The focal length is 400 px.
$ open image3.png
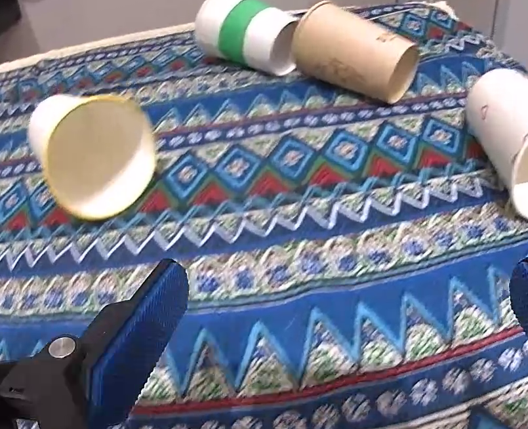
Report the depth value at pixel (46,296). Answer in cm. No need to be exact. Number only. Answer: 20
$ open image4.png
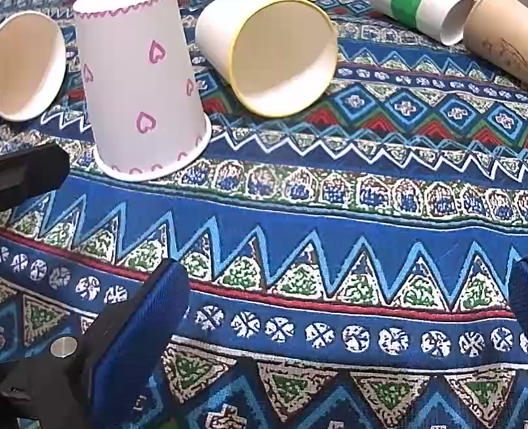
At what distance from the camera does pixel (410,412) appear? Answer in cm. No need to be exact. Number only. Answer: 13
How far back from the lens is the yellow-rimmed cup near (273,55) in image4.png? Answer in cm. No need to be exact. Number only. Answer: 23
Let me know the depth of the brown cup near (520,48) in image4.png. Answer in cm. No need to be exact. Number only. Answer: 25
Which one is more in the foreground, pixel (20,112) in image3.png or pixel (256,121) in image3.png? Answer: pixel (256,121) in image3.png
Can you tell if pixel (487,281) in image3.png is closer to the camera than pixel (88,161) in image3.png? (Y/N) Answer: Y
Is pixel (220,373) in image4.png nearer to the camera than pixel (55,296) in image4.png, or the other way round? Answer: pixel (220,373) in image4.png
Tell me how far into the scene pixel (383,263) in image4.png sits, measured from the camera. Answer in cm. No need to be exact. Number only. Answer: 17
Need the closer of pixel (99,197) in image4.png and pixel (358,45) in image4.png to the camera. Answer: pixel (99,197) in image4.png
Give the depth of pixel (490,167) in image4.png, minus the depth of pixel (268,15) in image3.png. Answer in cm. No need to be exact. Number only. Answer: -11
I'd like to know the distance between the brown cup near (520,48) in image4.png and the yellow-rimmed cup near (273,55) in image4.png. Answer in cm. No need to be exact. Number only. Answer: 20
